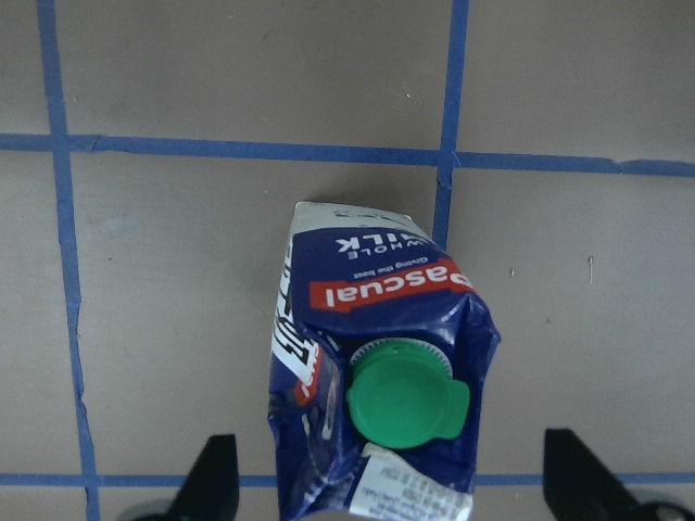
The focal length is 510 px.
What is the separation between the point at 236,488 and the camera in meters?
0.146

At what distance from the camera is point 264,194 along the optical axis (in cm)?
31.9

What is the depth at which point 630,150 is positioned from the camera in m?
0.324

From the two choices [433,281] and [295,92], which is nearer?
[433,281]

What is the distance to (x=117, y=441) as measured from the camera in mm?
358

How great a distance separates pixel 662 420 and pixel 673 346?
0.199 ft

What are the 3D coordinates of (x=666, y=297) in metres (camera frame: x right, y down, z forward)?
(0.222, 0.026, 0.353)

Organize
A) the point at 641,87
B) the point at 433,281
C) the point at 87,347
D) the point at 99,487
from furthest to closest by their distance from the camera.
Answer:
the point at 99,487 > the point at 87,347 > the point at 641,87 > the point at 433,281

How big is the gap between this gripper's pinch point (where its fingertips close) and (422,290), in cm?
5.0

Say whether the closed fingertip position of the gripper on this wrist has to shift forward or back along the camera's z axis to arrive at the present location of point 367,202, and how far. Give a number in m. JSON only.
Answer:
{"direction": "forward", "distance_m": 0.164}

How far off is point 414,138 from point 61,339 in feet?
0.875

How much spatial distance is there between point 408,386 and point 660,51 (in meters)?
0.291

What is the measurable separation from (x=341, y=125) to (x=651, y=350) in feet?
0.891

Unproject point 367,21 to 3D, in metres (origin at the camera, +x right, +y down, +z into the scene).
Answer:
(0.010, -0.140, 0.296)

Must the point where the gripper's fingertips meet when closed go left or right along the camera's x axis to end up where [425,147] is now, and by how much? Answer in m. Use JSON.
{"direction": "right", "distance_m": 0.035}

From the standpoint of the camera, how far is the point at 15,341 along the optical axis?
335mm

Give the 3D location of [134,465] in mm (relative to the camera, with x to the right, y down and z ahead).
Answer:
(-156, 148, 364)

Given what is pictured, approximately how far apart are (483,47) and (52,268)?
0.994 ft

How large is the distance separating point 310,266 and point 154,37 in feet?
0.643

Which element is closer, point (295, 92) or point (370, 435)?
point (370, 435)

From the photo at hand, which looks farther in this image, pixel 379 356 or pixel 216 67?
pixel 216 67

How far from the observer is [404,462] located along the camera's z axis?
6.01 inches

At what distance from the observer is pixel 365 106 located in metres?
0.308

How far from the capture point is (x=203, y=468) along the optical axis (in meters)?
0.124

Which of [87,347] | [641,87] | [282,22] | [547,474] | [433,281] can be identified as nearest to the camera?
[547,474]

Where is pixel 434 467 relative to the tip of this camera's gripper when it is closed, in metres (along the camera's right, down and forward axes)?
(0.014, 0.004, -0.009)

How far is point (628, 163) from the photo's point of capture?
0.326 meters
